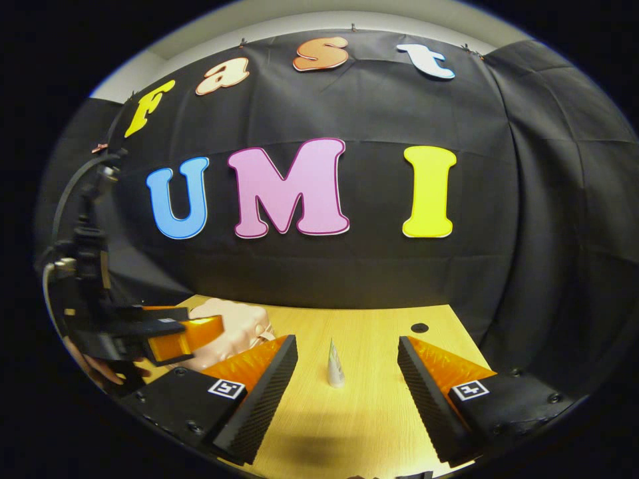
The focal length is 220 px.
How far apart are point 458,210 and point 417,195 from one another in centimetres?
14.7

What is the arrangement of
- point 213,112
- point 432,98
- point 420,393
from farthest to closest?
point 213,112 > point 432,98 > point 420,393

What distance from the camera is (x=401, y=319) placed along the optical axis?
602 mm

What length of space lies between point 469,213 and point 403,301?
396 mm

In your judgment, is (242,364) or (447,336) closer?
(242,364)

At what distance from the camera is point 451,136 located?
1.581 feet

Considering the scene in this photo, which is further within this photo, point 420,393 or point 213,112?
point 213,112

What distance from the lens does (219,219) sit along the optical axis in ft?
2.09

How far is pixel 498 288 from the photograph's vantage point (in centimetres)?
57.2

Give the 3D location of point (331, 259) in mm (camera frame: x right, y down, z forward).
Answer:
(34, 67, 634)

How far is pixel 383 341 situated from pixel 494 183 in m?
0.66

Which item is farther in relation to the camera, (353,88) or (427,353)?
(353,88)

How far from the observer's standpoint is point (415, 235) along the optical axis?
579mm

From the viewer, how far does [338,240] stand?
0.61 metres

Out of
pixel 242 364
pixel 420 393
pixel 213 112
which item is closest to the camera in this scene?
pixel 420 393

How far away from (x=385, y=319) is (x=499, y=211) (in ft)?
1.85

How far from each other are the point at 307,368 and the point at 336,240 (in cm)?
40.3

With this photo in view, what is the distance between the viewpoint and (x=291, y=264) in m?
0.66

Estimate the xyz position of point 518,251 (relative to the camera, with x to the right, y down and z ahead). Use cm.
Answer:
(69.4, 4.0, 50.9)

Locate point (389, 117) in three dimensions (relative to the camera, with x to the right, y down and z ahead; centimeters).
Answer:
(18.8, -40.3, 49.7)

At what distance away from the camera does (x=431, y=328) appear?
52.5 centimetres

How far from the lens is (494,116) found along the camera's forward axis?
1.397 ft

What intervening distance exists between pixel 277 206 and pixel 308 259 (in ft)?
0.66
